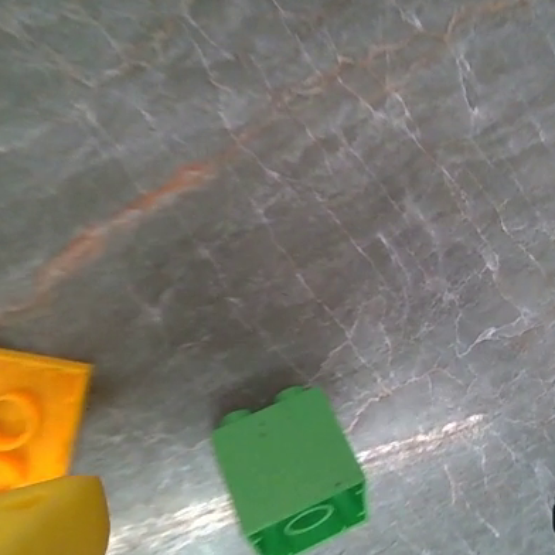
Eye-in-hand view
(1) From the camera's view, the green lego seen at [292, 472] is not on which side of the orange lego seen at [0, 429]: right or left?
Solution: Left.
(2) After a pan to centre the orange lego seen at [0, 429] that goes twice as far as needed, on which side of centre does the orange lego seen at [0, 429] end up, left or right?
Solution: Right.
